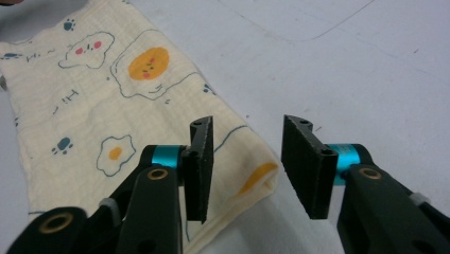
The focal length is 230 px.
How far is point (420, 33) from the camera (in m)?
0.16
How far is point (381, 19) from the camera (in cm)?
17.1
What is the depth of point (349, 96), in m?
0.14
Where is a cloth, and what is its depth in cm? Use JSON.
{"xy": [111, 92], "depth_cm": 19.4}
